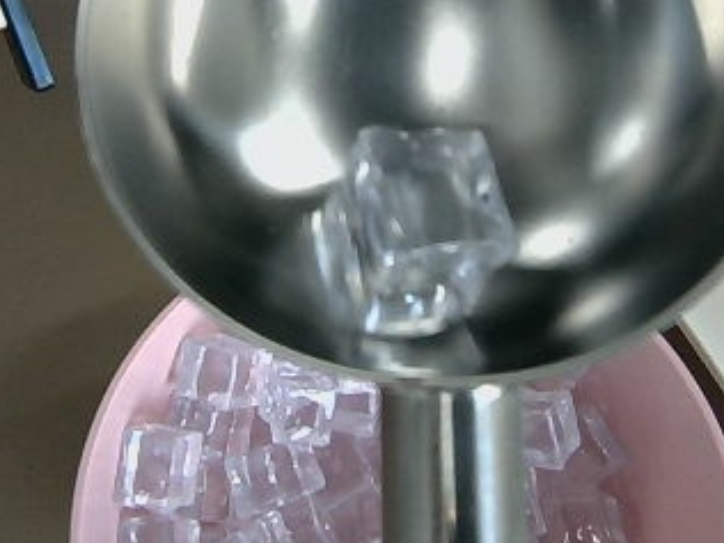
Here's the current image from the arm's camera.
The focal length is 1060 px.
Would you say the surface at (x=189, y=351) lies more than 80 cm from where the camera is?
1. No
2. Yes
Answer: 1
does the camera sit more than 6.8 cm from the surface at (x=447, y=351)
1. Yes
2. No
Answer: 1
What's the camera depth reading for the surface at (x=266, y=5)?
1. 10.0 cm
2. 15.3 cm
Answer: 2
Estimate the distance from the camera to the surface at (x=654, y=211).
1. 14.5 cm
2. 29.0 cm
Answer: 1
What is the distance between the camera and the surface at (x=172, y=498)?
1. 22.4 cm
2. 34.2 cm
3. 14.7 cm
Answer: 2
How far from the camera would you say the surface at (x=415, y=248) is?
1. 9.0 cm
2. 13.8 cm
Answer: 2
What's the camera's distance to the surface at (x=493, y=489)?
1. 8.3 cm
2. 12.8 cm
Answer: 2
